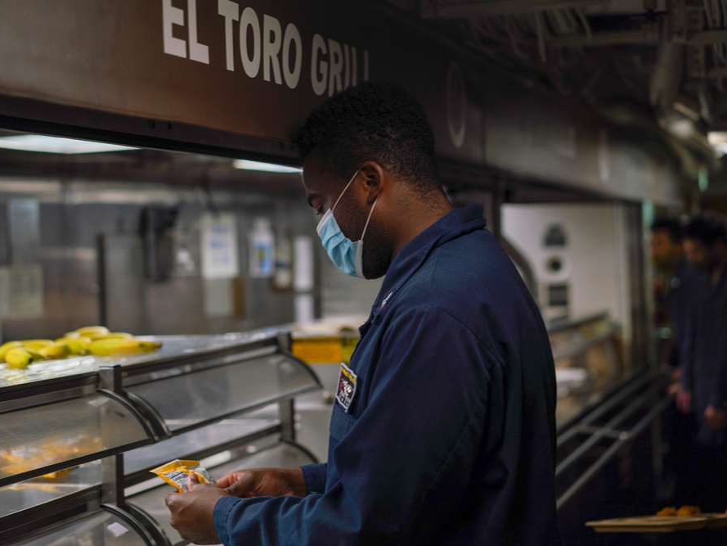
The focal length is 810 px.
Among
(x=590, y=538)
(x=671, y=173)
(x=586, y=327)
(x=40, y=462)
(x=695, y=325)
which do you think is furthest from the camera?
(x=671, y=173)

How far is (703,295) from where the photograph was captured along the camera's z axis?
4.62 m

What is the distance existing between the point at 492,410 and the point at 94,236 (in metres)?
4.41

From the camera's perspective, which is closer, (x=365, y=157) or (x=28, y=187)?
(x=365, y=157)

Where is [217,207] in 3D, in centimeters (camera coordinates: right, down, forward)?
(-116, -52, 641)

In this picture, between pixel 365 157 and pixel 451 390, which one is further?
pixel 365 157

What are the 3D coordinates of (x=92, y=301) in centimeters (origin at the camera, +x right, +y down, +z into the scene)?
(-174, 18, 520)

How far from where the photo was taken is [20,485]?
209 cm

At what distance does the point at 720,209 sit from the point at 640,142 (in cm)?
771

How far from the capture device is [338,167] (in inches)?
58.4

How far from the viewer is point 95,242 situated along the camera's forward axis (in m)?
5.23

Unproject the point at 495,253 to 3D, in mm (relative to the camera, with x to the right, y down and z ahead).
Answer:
(233, -35, 1419)

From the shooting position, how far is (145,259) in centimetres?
564

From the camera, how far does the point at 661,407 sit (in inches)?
240

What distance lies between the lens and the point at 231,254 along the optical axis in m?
6.56

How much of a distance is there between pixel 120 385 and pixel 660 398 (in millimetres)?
5380

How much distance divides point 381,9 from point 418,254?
1570mm

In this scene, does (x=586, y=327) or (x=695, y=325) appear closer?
(x=695, y=325)

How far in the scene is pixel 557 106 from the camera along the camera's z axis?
464cm

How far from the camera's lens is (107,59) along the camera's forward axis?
61.6 inches

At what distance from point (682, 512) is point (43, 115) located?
2366 mm

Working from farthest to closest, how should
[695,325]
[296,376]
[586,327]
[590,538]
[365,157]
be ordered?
[586,327] → [695,325] → [590,538] → [296,376] → [365,157]

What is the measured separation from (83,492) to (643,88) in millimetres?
4286
